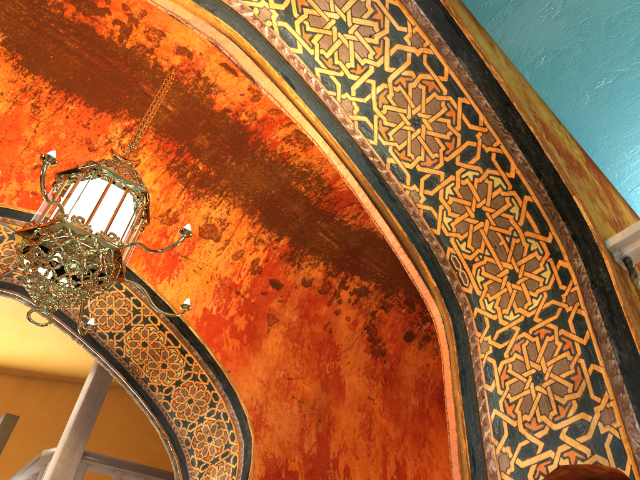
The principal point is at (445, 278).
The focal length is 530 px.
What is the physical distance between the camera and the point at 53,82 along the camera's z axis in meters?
3.97

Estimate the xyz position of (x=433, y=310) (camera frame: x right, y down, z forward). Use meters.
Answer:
(-0.10, 0.21, 3.53)

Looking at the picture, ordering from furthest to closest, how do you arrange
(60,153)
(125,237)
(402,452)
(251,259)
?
(402,452), (251,259), (60,153), (125,237)

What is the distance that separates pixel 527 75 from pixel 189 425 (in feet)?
13.4

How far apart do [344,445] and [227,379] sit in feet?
4.25

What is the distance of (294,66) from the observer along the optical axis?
3257mm

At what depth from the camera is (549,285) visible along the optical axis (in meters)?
3.03

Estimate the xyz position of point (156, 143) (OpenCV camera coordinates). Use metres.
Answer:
(-2.45, -1.12, 4.43)

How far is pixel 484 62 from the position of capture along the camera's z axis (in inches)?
119

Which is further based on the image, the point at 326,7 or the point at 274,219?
the point at 274,219

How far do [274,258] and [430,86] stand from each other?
275 centimetres

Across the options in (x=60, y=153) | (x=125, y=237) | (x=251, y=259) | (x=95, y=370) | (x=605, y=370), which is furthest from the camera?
(x=95, y=370)

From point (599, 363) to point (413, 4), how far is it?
2201 millimetres

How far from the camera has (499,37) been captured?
340 cm

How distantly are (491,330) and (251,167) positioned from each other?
294 cm

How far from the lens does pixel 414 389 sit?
6.31 meters

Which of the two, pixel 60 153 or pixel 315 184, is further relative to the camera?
pixel 315 184

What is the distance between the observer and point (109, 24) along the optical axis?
3862mm

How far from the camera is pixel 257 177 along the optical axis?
16.0ft

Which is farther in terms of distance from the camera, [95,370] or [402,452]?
[95,370]

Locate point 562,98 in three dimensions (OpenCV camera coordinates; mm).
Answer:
(782, -1269, 3758)

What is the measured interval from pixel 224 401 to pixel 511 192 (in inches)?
121

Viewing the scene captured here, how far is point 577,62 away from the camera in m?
3.57
